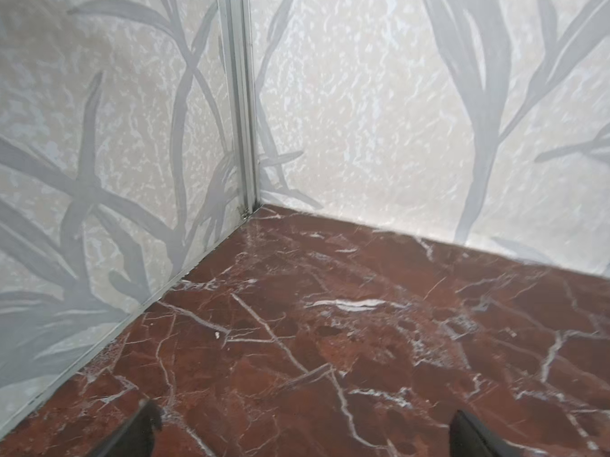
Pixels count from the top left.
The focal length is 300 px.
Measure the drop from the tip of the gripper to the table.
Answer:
159 mm
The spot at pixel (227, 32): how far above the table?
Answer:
251 mm
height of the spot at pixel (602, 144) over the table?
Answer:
150 mm
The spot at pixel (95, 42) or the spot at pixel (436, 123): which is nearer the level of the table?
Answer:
The spot at pixel (436, 123)
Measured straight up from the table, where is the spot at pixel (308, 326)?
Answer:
0 mm
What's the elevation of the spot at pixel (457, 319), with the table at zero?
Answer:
0 mm
